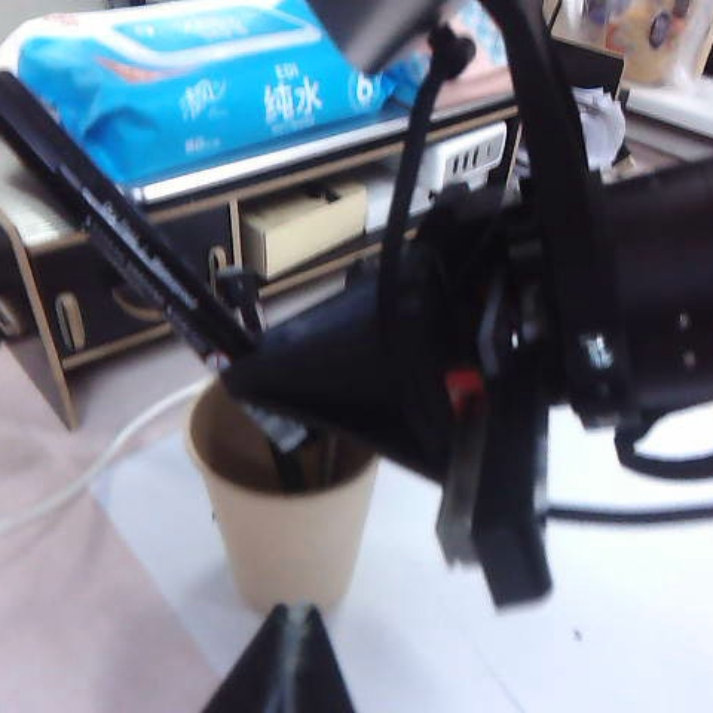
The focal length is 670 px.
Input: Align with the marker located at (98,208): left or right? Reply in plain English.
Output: Left, as far as I can tell.
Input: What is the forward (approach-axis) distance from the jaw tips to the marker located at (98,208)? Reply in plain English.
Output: Approx. 0.120m.
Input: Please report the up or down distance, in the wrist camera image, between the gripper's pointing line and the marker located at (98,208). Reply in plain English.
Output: Target offset 0.024m up.
